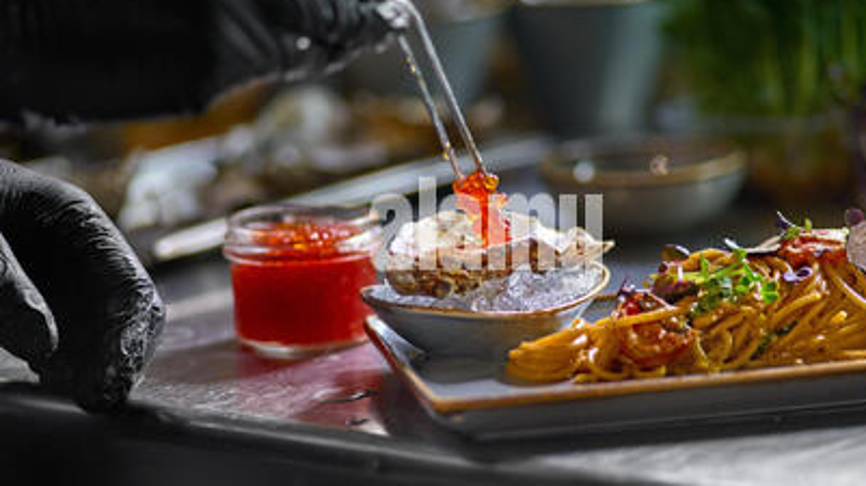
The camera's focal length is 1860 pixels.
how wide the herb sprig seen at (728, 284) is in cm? 2.6 cm or so.
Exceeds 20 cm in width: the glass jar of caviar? no
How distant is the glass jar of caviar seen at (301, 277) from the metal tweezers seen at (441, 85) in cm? About 12.5 cm, straight-line.
